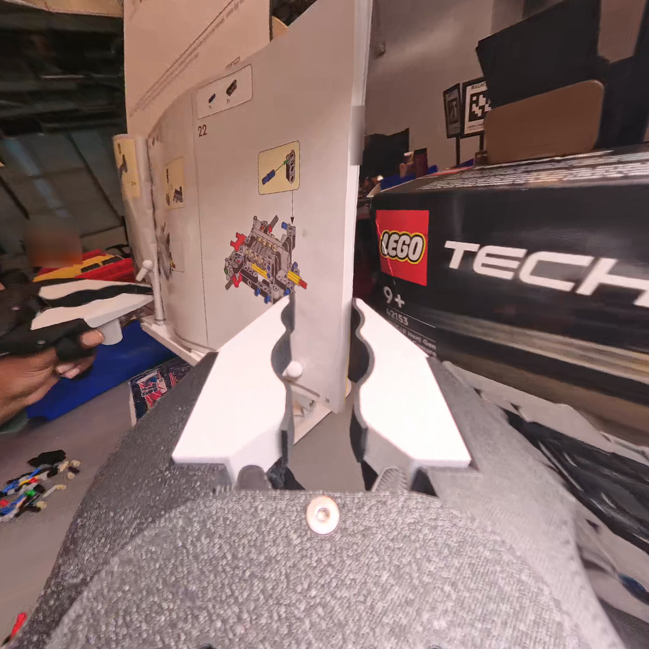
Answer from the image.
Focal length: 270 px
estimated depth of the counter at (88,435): 43.9 cm
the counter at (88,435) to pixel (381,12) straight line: 531.9 cm
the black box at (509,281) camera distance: 11.1 cm
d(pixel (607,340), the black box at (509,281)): 3.6 cm
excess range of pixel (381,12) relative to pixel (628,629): 337.3 cm
